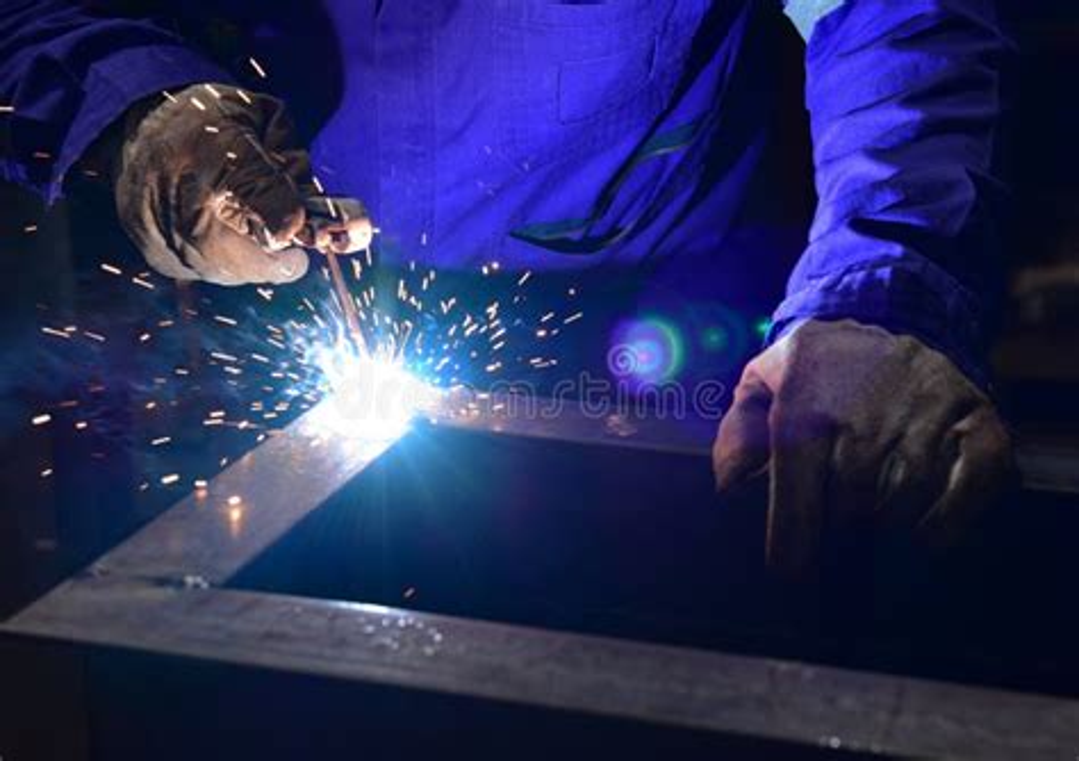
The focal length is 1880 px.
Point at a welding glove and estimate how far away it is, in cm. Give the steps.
Pixel: (859, 440)
Edges: (720, 429), (1009, 452)
Span in the image = sqrt((1009 - 720)**2 + (452 - 429)**2) = 290 px
Real span ~ 15.0 cm
Depth = focal length * real span / span in the image = 1880 * 15.0 / 290 = 97.2 cm
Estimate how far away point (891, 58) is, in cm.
115.6
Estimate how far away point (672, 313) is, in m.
1.433
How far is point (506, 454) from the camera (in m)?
1.080
